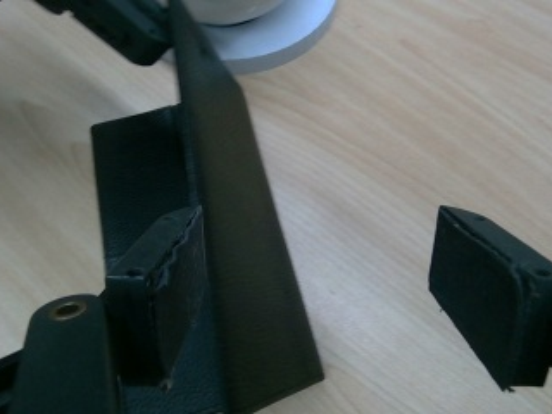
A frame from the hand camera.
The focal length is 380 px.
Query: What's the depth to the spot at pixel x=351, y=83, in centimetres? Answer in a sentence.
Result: Relative to the camera, the spot at pixel x=351, y=83 sits at a depth of 27.1 cm.
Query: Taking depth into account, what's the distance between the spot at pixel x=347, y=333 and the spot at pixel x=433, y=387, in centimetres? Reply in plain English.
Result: Straight-line distance, the spot at pixel x=347, y=333 to the spot at pixel x=433, y=387: 5.1 cm.
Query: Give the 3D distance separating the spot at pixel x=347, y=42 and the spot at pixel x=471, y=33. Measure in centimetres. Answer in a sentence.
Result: Measured point to point, the spot at pixel x=347, y=42 and the spot at pixel x=471, y=33 are 9.9 cm apart.
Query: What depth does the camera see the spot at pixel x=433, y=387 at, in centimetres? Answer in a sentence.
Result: In camera coordinates, the spot at pixel x=433, y=387 has a depth of 19.1 cm.
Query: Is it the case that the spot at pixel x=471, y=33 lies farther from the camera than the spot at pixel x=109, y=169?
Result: Yes.
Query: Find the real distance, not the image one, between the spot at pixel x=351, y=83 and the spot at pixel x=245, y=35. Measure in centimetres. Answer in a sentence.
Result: A straight line from the spot at pixel x=351, y=83 to the spot at pixel x=245, y=35 would be 8.4 cm long.
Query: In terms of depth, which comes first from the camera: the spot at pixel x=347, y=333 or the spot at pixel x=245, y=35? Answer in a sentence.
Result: The nearer to the camera, of the spot at pixel x=347, y=333 and the spot at pixel x=245, y=35, is the spot at pixel x=347, y=333.
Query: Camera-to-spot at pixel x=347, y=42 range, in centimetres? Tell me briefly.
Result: The spot at pixel x=347, y=42 sits 28.7 cm from the camera.
